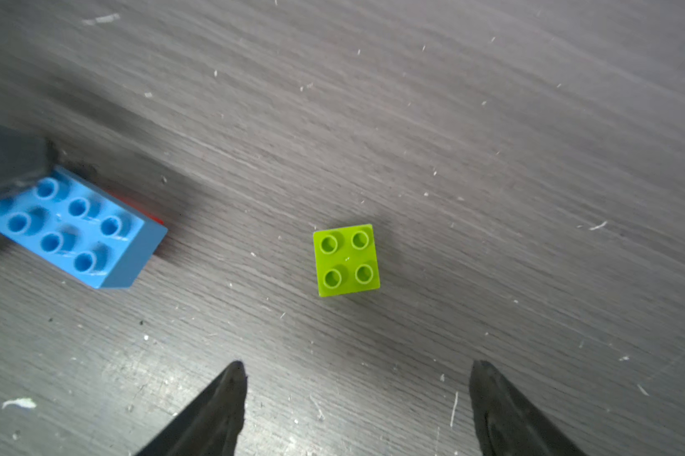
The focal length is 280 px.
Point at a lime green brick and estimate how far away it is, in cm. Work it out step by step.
Pixel: (346, 259)
Edges: (316, 264), (376, 256)
Apparent size = sqrt((376 - 316)^2 + (264 - 256)^2) = 61 px
Real size ≈ 3.0 cm
Distance from the camera = focal length * real size / apparent size = 280 * 3.0 / 61 = 13.8 cm
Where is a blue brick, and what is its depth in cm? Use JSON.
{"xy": [74, 226], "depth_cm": 12.6}
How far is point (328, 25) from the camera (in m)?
0.188
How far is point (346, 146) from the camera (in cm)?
17.3
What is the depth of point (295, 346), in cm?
15.2
